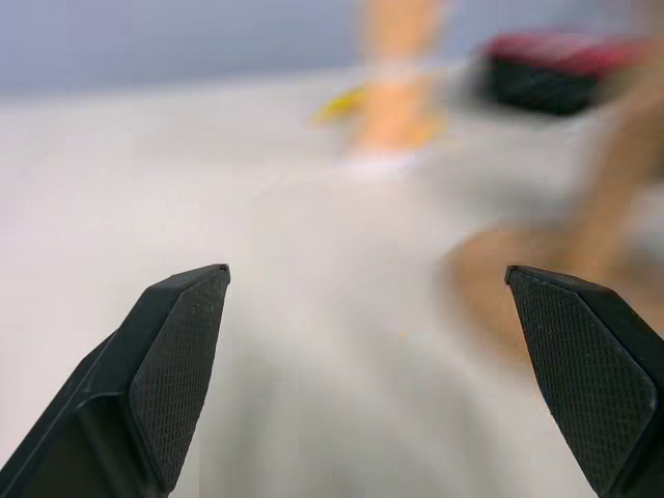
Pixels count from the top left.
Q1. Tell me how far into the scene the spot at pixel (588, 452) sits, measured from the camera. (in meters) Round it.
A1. roughly 0.07m

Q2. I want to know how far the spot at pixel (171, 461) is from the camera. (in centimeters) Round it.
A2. roughly 7cm

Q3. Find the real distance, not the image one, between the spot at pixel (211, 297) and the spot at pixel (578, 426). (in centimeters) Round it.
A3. roughly 8cm

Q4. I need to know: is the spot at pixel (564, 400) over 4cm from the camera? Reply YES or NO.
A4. YES

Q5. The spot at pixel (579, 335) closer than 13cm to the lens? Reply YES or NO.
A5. YES

